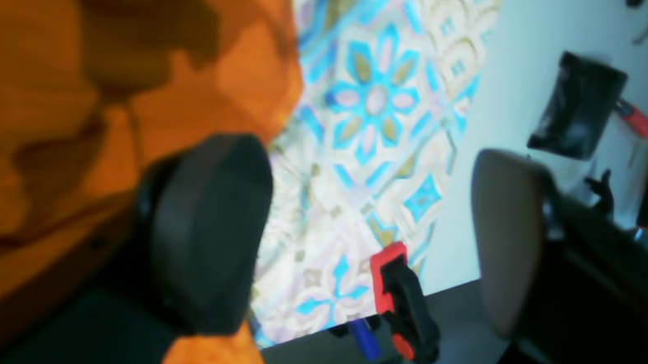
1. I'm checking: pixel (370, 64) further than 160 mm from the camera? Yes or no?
yes
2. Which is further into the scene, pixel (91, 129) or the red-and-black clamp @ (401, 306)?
the red-and-black clamp @ (401, 306)
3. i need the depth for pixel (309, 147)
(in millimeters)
around 238 mm
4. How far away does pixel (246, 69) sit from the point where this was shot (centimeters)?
around 20.2 cm
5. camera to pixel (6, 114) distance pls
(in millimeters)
around 160 mm
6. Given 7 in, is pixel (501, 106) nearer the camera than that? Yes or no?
no
